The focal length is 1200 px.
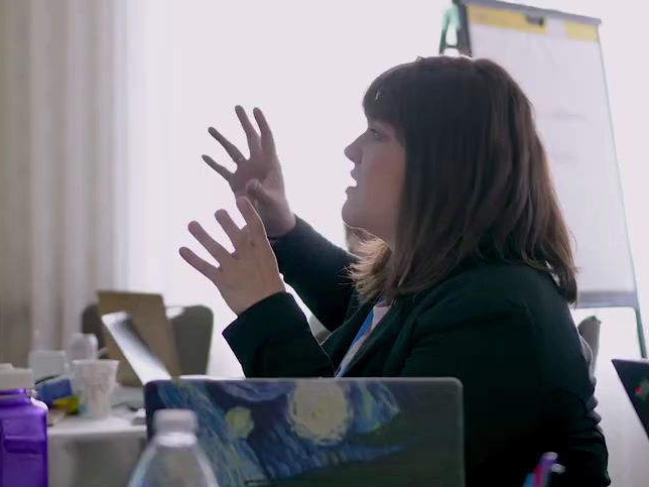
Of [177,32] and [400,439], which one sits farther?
[177,32]

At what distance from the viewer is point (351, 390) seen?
46.8 inches

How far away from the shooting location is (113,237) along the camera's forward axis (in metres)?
4.69

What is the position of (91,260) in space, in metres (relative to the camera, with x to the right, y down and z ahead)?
(-0.91, 0.07, 4.70)

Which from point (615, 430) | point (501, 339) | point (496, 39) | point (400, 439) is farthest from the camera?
point (615, 430)

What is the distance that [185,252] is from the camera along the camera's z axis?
176 cm

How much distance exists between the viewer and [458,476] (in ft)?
3.92

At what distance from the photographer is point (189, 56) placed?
4707 millimetres

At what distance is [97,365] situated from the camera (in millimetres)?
2971

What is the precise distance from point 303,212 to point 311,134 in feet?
0.98

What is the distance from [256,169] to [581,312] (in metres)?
1.98

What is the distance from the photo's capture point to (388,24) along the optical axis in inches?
181

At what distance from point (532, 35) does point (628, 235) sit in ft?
2.46

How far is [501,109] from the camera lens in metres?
1.76

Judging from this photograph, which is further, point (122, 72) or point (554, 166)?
point (122, 72)

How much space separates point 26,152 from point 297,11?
120cm

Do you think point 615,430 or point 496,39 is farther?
point 615,430

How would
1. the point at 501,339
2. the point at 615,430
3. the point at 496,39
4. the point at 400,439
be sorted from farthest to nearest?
1. the point at 615,430
2. the point at 496,39
3. the point at 501,339
4. the point at 400,439

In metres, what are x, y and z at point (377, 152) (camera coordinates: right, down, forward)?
(0.08, -0.14, 1.80)

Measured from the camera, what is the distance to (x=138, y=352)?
2.98 m

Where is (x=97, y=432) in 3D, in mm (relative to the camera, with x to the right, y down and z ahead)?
(-514, 427, 2745)

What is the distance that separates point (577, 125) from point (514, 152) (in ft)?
6.61

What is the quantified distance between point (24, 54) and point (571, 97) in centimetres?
223
